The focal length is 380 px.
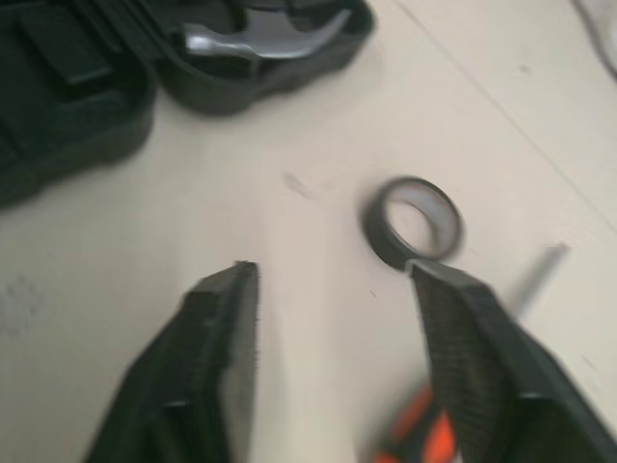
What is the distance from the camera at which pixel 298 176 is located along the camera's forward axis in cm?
20.2

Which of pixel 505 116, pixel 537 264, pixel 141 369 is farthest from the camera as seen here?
pixel 505 116

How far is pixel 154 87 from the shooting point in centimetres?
16.6

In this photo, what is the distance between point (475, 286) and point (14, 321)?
6.09 inches

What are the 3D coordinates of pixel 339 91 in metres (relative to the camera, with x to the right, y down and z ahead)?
(0.021, -0.089, 0.241)

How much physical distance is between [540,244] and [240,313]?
0.756ft

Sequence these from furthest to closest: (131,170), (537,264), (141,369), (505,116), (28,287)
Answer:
(505,116)
(537,264)
(131,170)
(28,287)
(141,369)

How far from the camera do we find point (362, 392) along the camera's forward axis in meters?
0.164

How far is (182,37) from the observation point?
0.187 meters

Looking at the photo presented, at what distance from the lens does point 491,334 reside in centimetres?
6.5

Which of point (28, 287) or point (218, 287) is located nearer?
point (218, 287)

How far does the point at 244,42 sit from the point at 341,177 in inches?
3.45

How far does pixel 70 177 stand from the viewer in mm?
165

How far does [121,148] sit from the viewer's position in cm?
16.3

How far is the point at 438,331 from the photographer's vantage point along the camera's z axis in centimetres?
8.6

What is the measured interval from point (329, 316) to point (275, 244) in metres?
0.042

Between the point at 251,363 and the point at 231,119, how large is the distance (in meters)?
0.151

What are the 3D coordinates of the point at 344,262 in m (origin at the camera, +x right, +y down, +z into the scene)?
(0.019, 0.016, 0.189)

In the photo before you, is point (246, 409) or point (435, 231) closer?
point (246, 409)

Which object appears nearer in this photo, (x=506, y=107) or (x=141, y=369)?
(x=141, y=369)

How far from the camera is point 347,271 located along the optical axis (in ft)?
0.615

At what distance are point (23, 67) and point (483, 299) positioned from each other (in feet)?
0.679

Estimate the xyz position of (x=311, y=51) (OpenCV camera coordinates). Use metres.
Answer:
(0.003, -0.101, 0.213)
